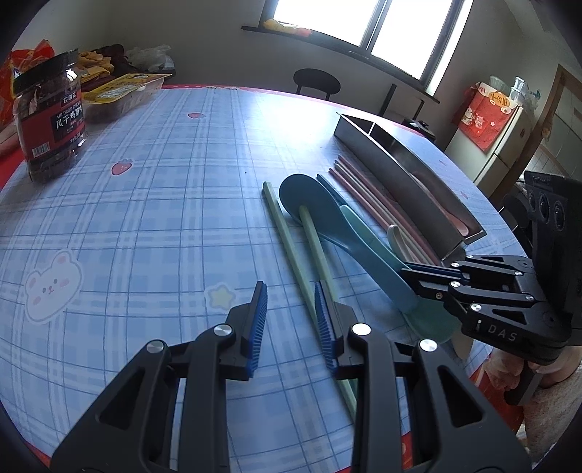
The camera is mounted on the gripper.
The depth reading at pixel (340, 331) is 7.8 cm.
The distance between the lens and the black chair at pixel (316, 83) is 94.9 cm.
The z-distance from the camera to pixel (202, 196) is 17.9 cm.
